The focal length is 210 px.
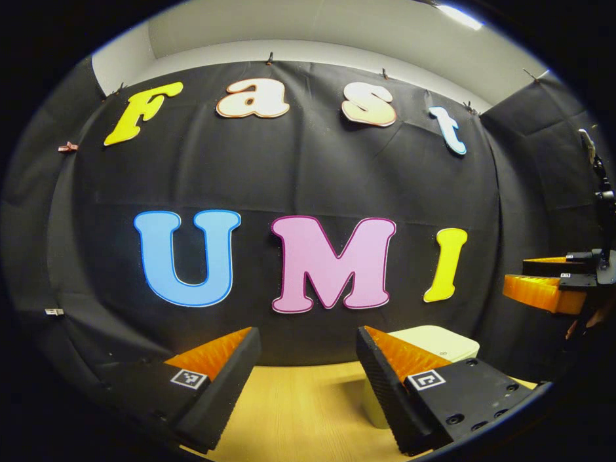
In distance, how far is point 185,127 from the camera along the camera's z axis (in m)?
0.519

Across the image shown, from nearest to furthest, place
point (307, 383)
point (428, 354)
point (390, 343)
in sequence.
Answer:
point (428, 354) < point (390, 343) < point (307, 383)

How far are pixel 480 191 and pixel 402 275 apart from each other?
0.533 m

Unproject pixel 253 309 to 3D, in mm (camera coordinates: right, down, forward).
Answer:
(-153, 249, 535)

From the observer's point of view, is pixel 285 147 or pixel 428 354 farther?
pixel 285 147

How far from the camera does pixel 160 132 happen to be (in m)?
0.503

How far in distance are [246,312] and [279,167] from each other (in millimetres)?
471

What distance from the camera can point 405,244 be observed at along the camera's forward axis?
578mm

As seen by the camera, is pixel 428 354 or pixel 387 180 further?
pixel 387 180

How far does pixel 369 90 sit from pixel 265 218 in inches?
25.99

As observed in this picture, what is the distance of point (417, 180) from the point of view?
0.577 metres

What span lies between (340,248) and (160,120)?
0.787 m

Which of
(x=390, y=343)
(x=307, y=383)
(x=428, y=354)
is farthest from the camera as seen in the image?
(x=307, y=383)

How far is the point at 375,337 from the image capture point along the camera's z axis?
0.119 m

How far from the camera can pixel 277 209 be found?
1.768 ft

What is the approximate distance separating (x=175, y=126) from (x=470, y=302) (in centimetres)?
132.4

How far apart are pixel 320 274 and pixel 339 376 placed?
0.428 metres

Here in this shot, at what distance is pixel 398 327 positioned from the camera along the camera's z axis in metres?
0.581

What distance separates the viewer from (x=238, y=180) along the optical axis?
53.2 cm

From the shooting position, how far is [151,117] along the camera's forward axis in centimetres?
50.1

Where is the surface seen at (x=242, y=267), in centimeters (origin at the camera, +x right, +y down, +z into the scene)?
(-17.2, 10.9, 52.5)

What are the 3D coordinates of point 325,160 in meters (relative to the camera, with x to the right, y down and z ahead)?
(0.050, -0.228, 0.564)
